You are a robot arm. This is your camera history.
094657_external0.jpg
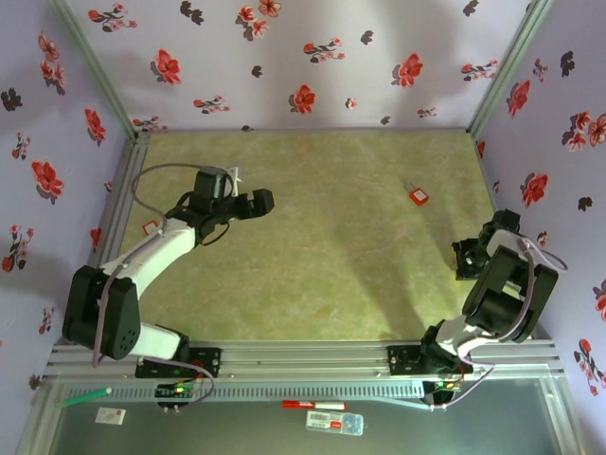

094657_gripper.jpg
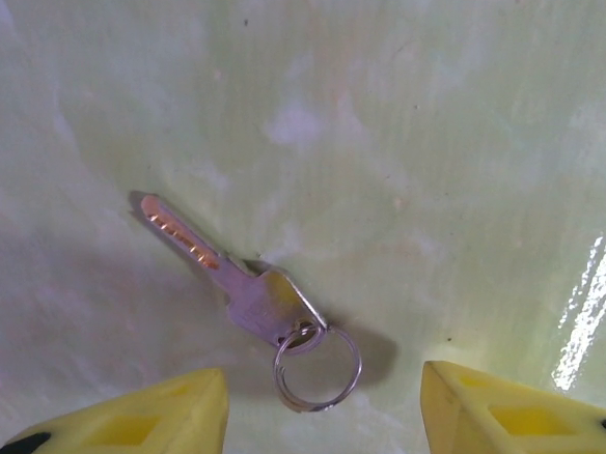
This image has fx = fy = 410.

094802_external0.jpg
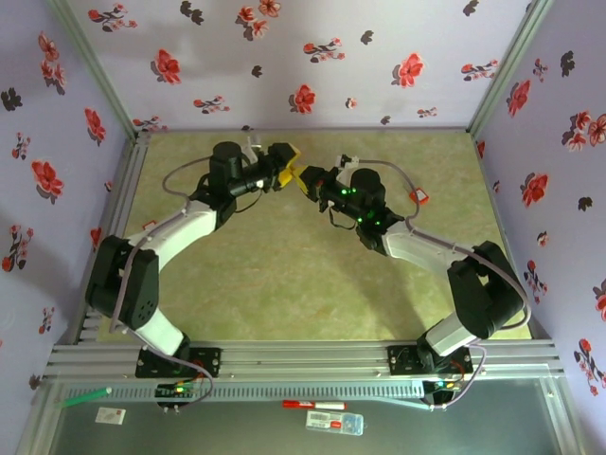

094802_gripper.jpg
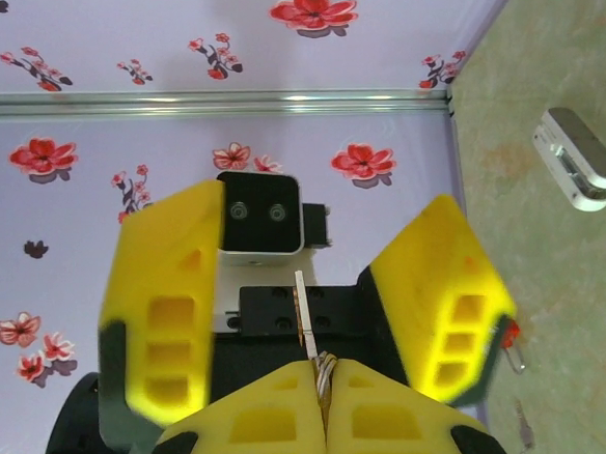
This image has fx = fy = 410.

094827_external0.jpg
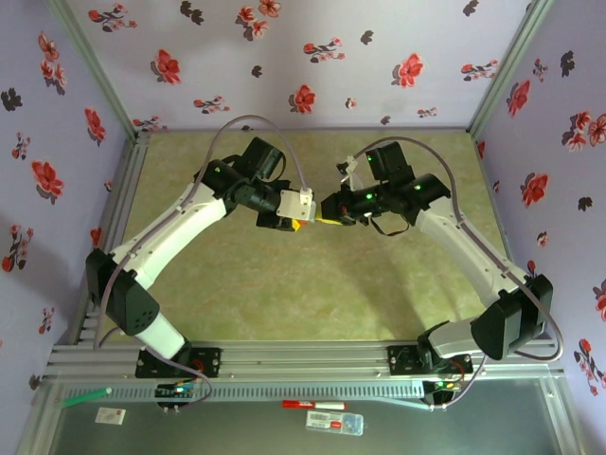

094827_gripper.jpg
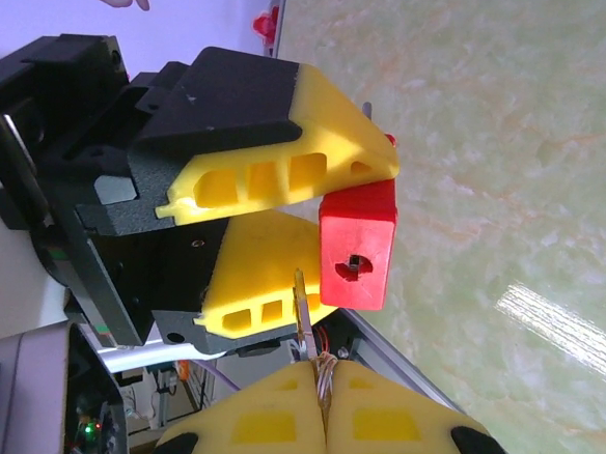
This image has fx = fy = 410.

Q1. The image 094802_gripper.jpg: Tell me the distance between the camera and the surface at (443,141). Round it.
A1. Approximately 0.76 m.

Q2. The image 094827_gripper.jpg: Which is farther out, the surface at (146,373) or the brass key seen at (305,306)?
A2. The surface at (146,373).

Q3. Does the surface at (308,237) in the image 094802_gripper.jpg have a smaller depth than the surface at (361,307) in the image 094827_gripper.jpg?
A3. Nope.

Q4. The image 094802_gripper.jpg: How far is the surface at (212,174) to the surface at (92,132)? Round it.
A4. Approximately 0.24 m.

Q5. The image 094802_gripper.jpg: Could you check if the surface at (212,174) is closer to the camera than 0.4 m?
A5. Nope.

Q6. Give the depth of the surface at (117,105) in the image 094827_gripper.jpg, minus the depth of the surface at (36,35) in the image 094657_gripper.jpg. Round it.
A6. 0.03 m.

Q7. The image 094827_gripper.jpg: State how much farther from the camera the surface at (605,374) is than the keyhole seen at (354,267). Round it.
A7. Approximately 0.15 m.

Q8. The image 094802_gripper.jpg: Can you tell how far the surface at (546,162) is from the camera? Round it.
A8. Approximately 0.37 m.

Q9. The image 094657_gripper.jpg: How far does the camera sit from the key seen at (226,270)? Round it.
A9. Approximately 0.10 m.

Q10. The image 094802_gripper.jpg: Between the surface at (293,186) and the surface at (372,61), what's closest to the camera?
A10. The surface at (293,186).

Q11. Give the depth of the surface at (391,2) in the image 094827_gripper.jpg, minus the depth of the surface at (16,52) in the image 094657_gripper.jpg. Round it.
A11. 0.33 m.

